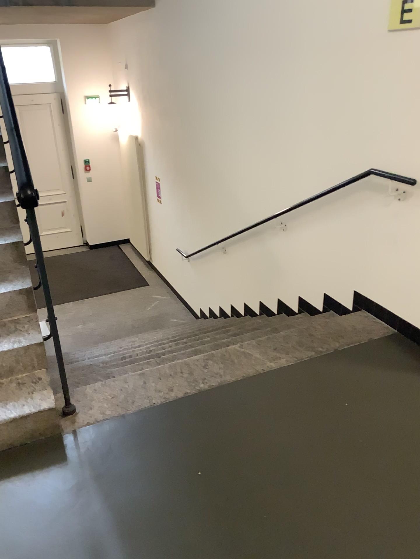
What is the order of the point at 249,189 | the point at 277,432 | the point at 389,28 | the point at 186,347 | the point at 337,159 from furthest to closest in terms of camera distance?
the point at 249,189
the point at 186,347
the point at 337,159
the point at 389,28
the point at 277,432

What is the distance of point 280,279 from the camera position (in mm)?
3859

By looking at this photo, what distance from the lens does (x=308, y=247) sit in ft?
11.2

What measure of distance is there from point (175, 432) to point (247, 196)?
2528 millimetres

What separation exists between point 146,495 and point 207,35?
12.9 feet

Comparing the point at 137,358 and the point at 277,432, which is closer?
the point at 277,432

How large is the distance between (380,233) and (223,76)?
2252 mm

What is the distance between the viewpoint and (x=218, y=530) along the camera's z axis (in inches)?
62.7

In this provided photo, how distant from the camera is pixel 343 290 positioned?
311 centimetres

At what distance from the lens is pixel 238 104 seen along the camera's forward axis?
12.9ft

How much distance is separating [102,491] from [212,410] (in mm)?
607

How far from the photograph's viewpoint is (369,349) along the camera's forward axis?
2562 mm

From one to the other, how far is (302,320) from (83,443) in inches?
63.3

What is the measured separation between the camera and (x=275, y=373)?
2.40 metres

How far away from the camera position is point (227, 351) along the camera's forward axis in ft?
8.71

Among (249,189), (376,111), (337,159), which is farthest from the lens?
(249,189)

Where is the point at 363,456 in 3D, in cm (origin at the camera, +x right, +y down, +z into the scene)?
(62, 74, 187)

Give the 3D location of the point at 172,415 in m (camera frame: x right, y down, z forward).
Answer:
(-0.17, 0.65, 2.12)

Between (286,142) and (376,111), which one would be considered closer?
(376,111)

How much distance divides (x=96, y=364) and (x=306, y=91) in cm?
223

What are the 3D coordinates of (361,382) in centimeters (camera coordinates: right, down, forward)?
(75, 54, 230)

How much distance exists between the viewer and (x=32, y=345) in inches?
86.7

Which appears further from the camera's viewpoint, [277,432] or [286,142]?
[286,142]
